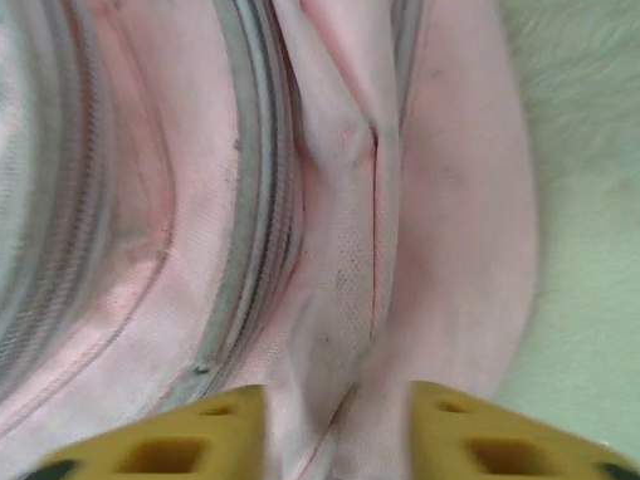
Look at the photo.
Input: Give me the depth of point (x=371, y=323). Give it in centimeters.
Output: Looks like 12.9 cm.
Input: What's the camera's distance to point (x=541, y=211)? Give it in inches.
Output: 6.1 in.
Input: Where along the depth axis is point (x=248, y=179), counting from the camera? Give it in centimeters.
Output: 13.3 cm.
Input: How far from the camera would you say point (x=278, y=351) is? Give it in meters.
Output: It's roughly 0.141 m from the lens.
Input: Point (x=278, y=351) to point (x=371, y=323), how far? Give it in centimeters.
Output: 2.9 cm
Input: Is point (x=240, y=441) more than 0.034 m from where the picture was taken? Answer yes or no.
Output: Yes.
